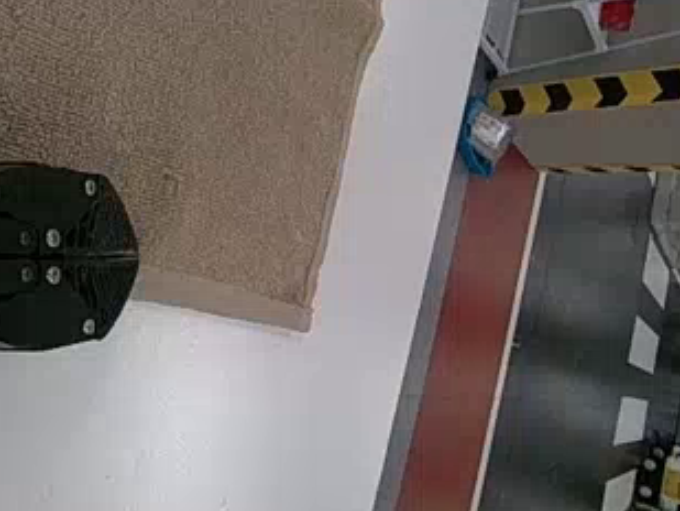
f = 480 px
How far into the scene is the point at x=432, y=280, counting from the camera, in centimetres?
206.4 centimetres
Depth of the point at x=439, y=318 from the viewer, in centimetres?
214.7 centimetres
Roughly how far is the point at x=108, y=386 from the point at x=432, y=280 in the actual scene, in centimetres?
191.9 centimetres
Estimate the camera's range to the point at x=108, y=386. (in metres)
0.209 metres
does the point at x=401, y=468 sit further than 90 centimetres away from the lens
yes
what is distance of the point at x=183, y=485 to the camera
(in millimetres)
245 millimetres
